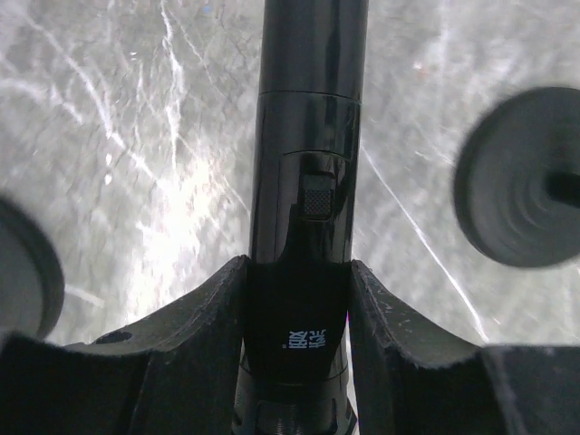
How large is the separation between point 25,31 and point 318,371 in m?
0.210

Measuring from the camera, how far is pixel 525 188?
0.216m

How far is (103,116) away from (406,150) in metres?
0.165

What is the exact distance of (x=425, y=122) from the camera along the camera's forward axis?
0.718ft

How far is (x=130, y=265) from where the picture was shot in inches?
9.10

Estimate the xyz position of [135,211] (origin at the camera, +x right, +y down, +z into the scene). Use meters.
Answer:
(-0.085, -0.003, 0.223)

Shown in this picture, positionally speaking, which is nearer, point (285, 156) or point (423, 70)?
point (285, 156)

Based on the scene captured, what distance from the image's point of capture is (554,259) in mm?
232

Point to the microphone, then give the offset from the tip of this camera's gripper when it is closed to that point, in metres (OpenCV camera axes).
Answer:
[306, 136], offset (0.001, -0.043, -0.030)

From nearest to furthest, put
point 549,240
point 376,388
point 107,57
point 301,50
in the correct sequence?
1. point 376,388
2. point 301,50
3. point 107,57
4. point 549,240

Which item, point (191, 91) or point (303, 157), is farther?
point (191, 91)

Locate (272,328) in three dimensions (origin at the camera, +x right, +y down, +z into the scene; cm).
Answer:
(-0.5, 3.6, 12.7)

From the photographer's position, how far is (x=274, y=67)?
0.397 feet

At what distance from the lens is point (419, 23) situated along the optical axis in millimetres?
206

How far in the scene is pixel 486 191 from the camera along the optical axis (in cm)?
22.0

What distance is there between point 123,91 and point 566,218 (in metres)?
0.260

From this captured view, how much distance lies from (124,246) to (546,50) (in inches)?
10.45

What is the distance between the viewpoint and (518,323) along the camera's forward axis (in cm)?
25.6
